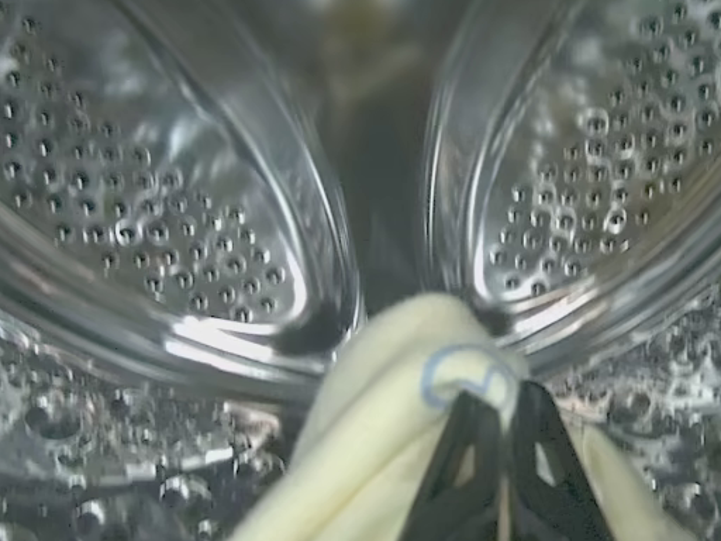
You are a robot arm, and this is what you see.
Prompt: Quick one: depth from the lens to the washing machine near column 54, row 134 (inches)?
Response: 14.0

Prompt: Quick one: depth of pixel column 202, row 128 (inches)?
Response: 13.9

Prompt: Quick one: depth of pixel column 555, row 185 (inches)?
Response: 14.4

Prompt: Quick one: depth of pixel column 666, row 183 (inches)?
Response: 14.3

